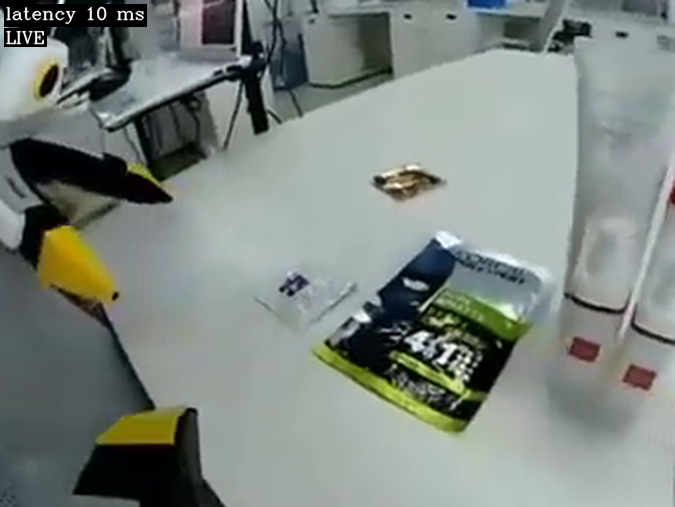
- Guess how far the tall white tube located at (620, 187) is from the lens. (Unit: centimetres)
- about 17.2 centimetres
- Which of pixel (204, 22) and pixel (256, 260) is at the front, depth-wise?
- pixel (256, 260)
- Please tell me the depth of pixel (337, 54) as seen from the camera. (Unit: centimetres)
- about 356.4 centimetres
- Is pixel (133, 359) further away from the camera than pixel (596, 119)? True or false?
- true
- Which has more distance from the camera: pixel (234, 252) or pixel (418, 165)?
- pixel (418, 165)
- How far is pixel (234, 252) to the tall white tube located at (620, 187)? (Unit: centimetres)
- about 34.7 centimetres
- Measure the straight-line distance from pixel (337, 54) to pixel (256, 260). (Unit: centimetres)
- about 366.1 centimetres
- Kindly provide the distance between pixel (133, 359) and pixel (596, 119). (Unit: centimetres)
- about 36.8 centimetres
